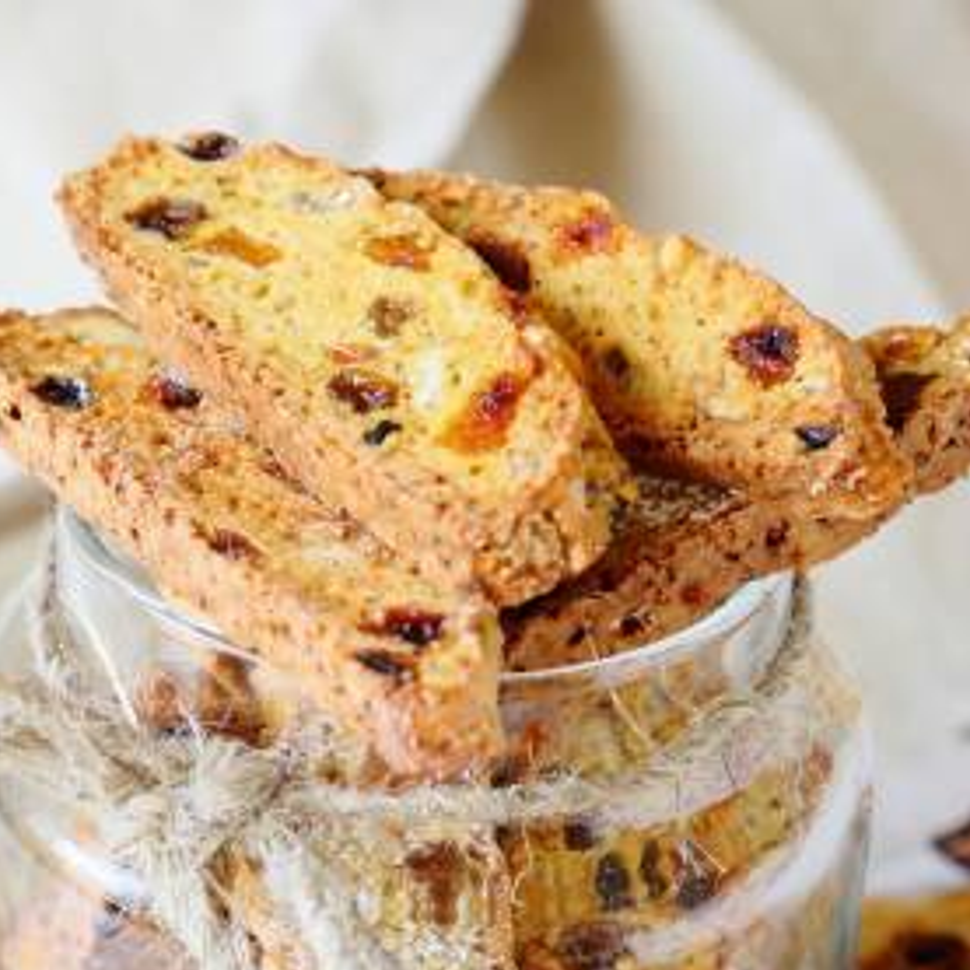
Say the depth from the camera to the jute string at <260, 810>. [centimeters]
~38.1 cm

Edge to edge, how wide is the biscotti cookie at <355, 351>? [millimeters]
~27 mm

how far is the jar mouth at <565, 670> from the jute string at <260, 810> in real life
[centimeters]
~3.4 cm

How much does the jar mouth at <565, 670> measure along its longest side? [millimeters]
~75 mm

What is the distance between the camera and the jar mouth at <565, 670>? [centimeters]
~37.3 cm

